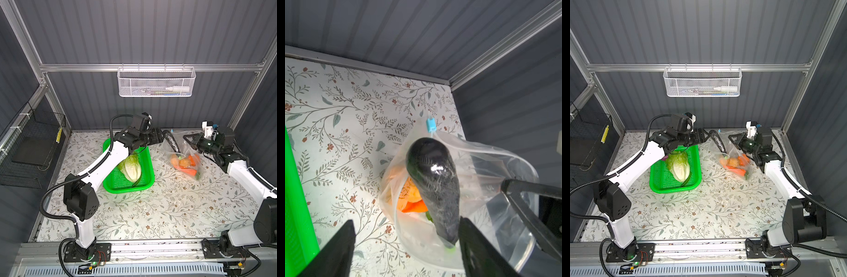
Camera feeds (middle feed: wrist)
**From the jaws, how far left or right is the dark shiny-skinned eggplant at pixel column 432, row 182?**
2.2 cm to the right to line up with the dark shiny-skinned eggplant at pixel column 432, row 182.

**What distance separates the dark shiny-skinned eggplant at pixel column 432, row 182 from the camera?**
I'd say 12.6 cm.

